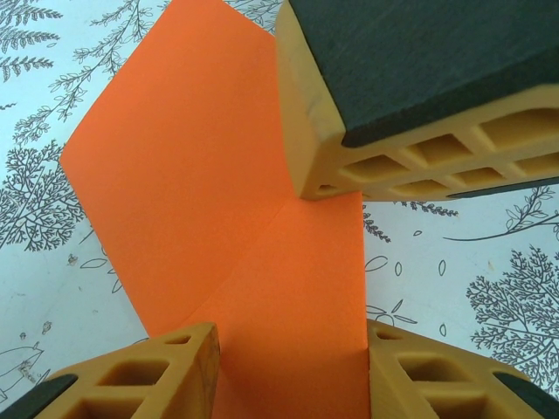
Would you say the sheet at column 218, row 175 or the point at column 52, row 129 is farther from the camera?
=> My answer is the point at column 52, row 129.
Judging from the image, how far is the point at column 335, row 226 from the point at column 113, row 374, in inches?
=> roughly 2.3 in
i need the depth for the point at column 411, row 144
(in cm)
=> Depth: 4.8 cm.
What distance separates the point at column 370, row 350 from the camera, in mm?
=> Depth: 73 mm.
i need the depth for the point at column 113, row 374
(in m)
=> Approximately 0.068 m.
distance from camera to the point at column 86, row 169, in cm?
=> Maybe 14.0 cm.
